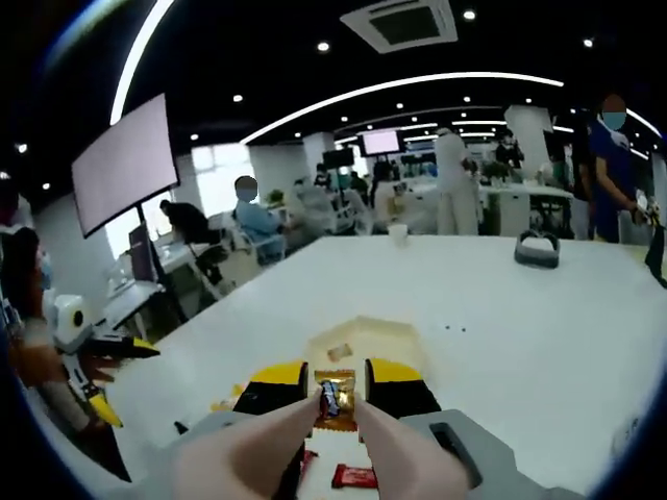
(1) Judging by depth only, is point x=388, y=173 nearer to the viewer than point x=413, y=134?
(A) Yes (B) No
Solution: A
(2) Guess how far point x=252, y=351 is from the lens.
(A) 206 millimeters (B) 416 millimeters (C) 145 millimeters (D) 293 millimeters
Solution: B
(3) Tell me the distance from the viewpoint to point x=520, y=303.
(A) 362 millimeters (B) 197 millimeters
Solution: A
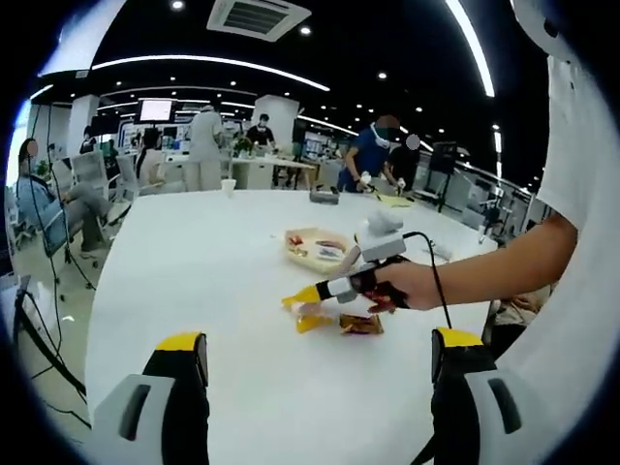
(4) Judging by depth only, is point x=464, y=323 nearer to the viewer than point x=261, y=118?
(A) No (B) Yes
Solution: B
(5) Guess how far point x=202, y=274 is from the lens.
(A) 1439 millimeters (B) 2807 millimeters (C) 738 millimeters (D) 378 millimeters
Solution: D
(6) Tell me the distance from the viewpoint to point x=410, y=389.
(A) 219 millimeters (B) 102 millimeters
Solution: A
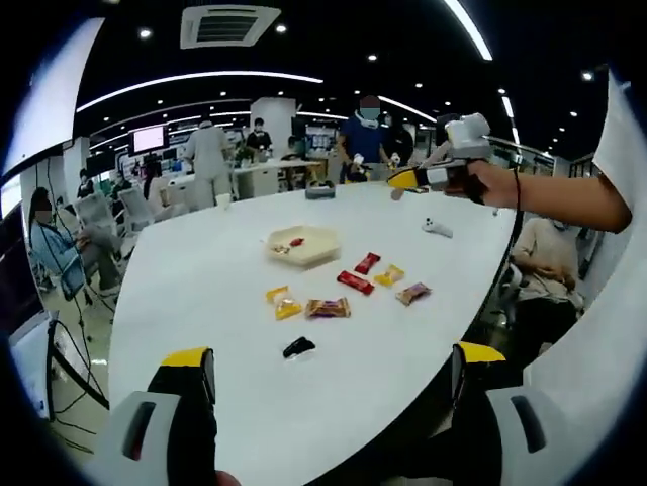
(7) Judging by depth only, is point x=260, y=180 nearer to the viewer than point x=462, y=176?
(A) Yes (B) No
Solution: B
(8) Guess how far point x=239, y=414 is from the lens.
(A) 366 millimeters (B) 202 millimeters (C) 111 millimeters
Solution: B
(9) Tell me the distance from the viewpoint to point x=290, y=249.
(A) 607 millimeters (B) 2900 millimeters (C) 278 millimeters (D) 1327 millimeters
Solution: A
